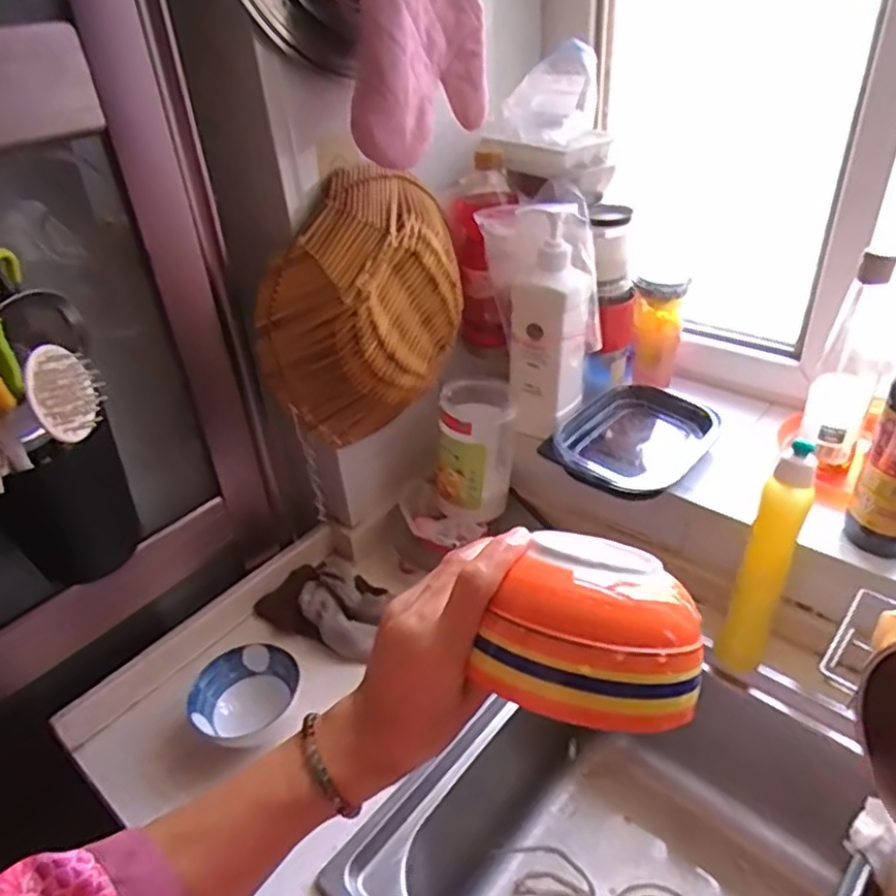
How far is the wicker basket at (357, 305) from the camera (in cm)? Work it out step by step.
Edge pixels: (353, 164), (353, 444)
Physical size ≈ 31.6 cm
Size in pixels = 444 - 164 = 280 px
Focal length ≈ 680 px
Depth = focal length · physical size / size in pixels = 680 · 31.6 / 280 = 76.7 cm
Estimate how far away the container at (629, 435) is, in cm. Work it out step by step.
Edge pixels: (543, 442), (714, 442)
Physical size ≈ 21.6 cm
Size in pixels = 714 - 543 = 171 px
Depth = focal length · physical size / size in pixels = 680 · 21.6 / 171 = 85.9 cm
